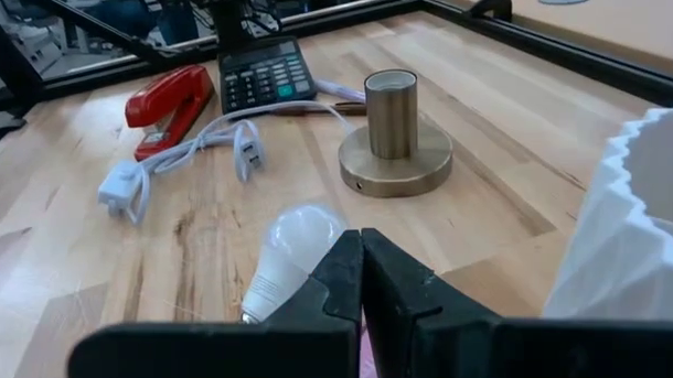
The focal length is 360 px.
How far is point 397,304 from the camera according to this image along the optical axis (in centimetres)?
6.8

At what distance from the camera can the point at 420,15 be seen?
0.666m

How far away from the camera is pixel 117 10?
2430 millimetres

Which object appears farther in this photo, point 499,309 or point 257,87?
point 257,87

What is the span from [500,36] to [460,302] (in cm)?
54.4

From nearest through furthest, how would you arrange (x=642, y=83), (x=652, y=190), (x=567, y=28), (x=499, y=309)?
1. (x=652, y=190)
2. (x=499, y=309)
3. (x=642, y=83)
4. (x=567, y=28)

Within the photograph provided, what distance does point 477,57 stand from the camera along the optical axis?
1.570 ft

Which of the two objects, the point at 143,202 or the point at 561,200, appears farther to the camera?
the point at 143,202

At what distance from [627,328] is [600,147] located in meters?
0.330

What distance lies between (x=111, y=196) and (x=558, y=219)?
0.347 m

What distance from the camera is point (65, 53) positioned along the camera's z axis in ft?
8.541

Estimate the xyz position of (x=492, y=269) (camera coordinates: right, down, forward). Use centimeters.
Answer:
(9.6, 5.0, 22.3)

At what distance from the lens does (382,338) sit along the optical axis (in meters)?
0.083

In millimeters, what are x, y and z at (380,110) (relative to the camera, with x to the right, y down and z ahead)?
(33, -60, 275)

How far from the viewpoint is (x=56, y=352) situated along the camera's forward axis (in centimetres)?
22.2

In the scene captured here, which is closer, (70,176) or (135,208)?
(135,208)

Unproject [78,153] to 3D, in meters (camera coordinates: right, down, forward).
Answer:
(-0.317, -0.043, 0.433)

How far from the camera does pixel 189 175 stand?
358 millimetres

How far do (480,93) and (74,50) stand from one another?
3.096 metres

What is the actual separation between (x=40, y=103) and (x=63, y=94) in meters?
0.038

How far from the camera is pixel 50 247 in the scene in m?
0.302

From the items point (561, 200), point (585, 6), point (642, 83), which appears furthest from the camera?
point (585, 6)

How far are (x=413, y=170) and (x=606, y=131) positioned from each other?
0.180 meters
